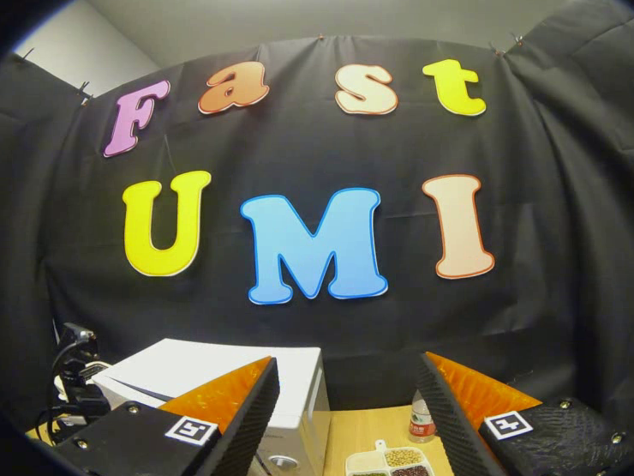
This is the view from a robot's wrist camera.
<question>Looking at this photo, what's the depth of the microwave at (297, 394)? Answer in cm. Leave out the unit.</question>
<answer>34.5</answer>
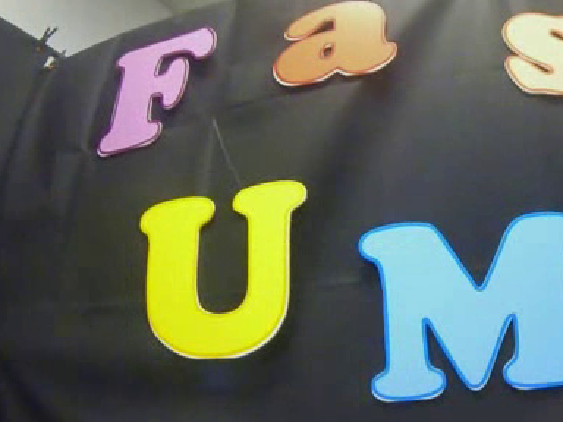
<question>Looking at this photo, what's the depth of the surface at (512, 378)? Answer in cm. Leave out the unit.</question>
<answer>55.1</answer>
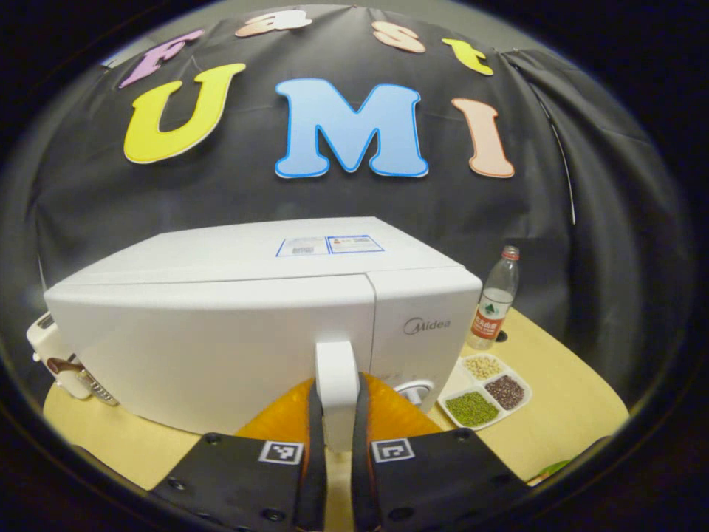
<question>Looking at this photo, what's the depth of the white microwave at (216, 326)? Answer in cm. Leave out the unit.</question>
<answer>11.6</answer>
